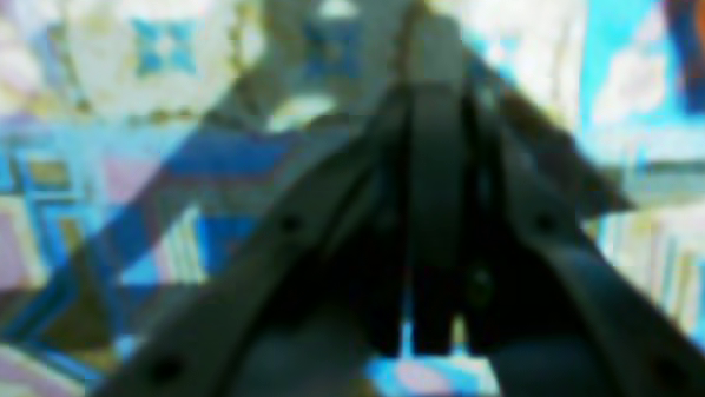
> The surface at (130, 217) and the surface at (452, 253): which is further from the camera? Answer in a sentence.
The more distant is the surface at (130, 217).
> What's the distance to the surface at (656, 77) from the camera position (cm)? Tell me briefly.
About 11.1 centimetres from the camera.
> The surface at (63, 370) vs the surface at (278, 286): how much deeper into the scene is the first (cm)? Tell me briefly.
6.5 centimetres, approximately.
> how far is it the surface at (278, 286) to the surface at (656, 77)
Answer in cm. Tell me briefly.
Roughly 7.9 centimetres.
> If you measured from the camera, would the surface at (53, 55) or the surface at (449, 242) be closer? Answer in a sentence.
The surface at (449, 242) is closer to the camera.
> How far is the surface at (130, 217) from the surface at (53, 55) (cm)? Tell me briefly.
About 3.2 centimetres.
